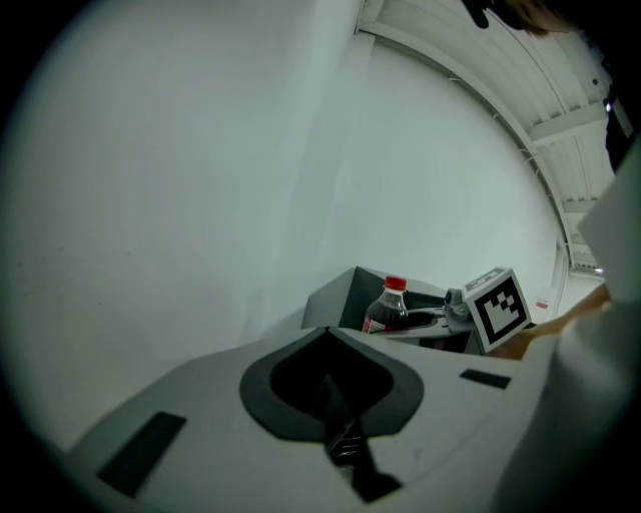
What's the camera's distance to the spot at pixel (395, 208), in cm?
about 62.8 cm
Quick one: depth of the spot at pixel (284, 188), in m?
about 0.503 m
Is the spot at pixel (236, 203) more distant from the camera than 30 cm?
yes
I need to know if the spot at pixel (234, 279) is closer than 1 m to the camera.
yes
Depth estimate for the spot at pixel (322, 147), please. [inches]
about 20.5 in
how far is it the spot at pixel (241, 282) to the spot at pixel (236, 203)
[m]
about 0.264 m
